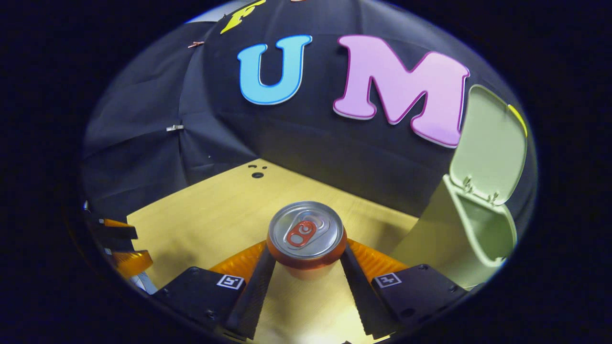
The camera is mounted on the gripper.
From where this photo was taken, how far away is the point at x=218, y=232?
Options: 5.4 in | 3.3 in | 8.7 in | 14.0 in
14.0 in
How far from the camera would you say the pop can at x=306, y=237 is?
Options: 16.7 in | 3.8 in | 8.0 in
3.8 in
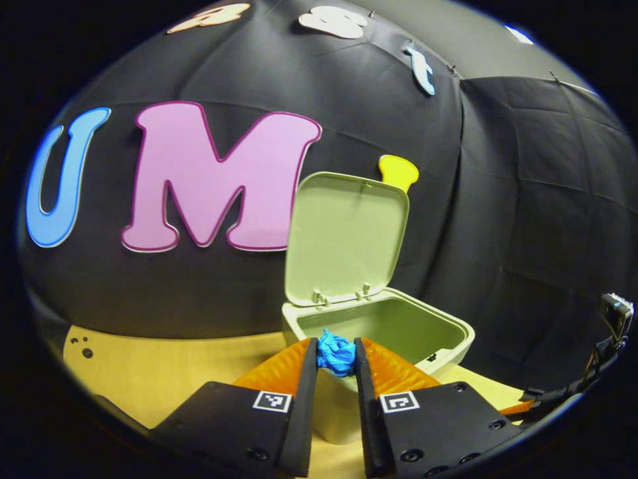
From where this photo was taken, how far away is the crumpled blue paper at x=335, y=354?
Options: 4.6 in | 2.4 in
4.6 in
How far from the camera would you say the point at x=258, y=237 is?
Options: 15.9 in | 9.4 in
15.9 in
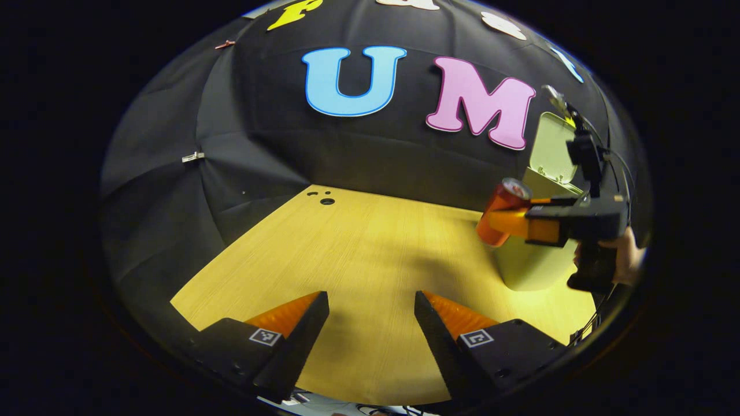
From where this photo was taken, how far away is the pale wood-grain table at x=370, y=254?
Options: 16.7 in | 10.0 in | 28.0 in
16.7 in
How far from the camera would you say the point at x=313, y=281 is?
Options: 12.9 in | 7.6 in
12.9 in
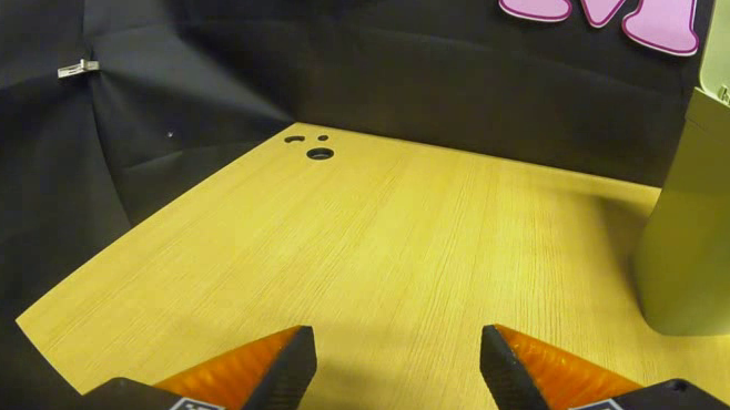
From where this photo was taken, how far away is the point at x=313, y=319?
Options: 13.7 in | 8.4 in
13.7 in
How far from the camera would you say the wooden desktop at x=395, y=243 is?
Options: 18.2 in | 10.8 in
18.2 in
